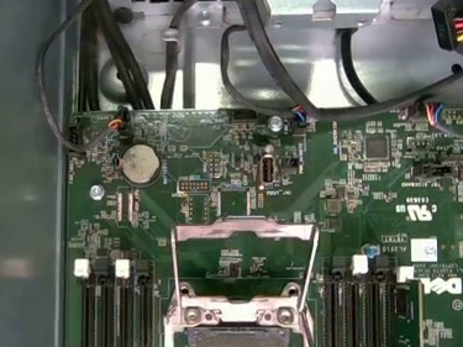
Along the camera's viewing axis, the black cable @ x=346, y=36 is 0.26 m out.
